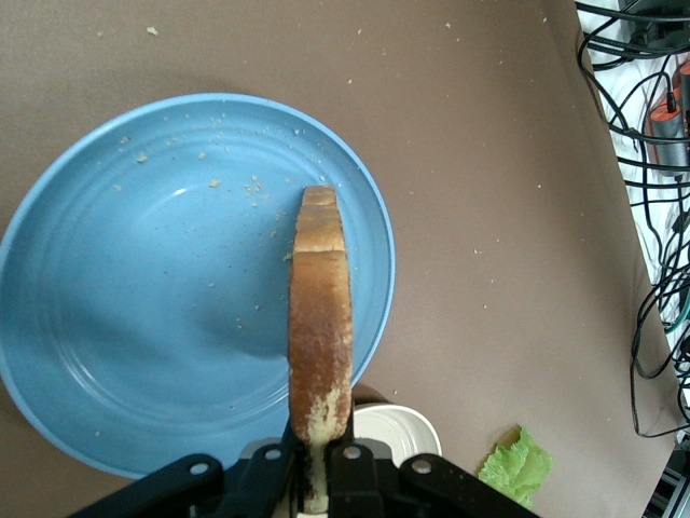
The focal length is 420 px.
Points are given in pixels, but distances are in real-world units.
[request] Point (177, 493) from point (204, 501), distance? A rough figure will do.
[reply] 9 mm
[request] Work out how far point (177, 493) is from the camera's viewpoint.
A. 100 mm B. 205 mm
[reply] A
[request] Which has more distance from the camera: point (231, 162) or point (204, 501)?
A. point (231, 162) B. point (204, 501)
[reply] A
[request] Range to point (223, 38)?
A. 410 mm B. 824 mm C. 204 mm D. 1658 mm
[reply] C
